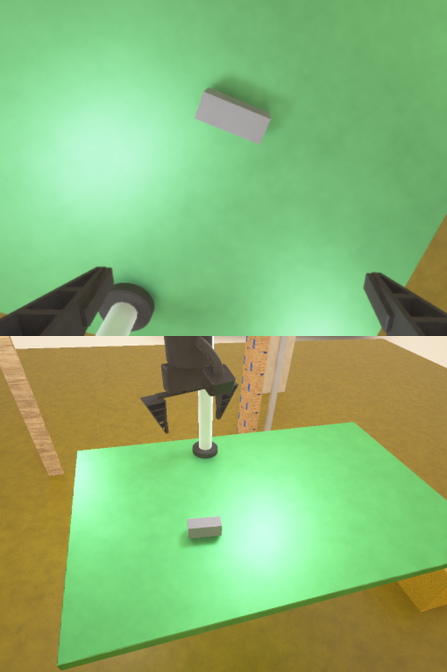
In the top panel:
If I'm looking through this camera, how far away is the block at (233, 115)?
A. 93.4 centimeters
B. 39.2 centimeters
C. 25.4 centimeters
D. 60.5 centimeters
B. 39.2 centimeters
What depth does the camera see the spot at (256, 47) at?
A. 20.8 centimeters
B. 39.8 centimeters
B. 39.8 centimeters
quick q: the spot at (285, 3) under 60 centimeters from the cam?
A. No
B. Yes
B. Yes
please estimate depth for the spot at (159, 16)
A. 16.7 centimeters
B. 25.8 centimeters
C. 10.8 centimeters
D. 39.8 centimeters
D. 39.8 centimeters
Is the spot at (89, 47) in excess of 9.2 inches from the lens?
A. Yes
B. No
A. Yes
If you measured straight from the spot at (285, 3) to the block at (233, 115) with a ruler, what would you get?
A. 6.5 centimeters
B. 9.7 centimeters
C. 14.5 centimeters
C. 14.5 centimeters
